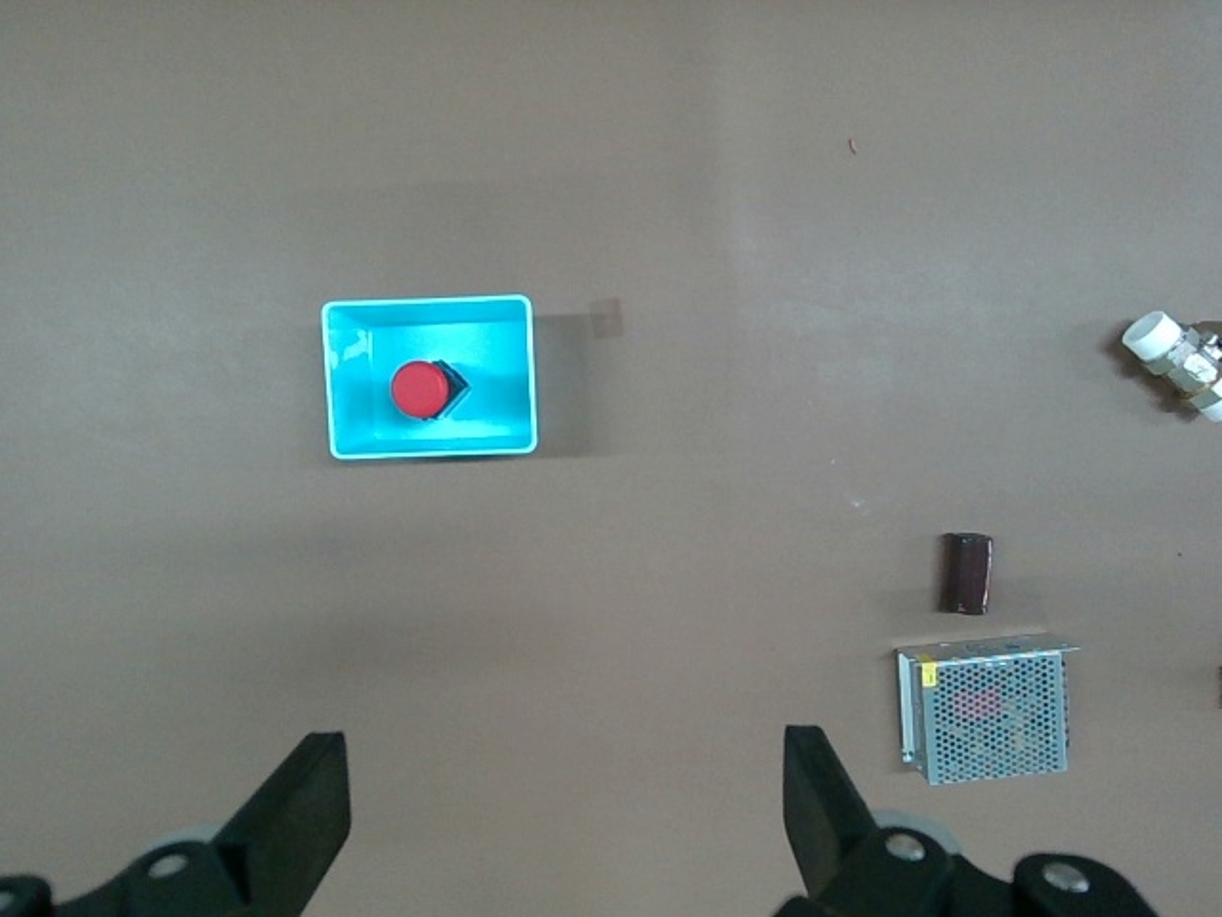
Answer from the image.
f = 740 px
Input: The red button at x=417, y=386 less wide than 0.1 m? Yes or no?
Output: yes
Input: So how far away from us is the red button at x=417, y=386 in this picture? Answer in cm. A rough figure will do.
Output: It's 50 cm away.
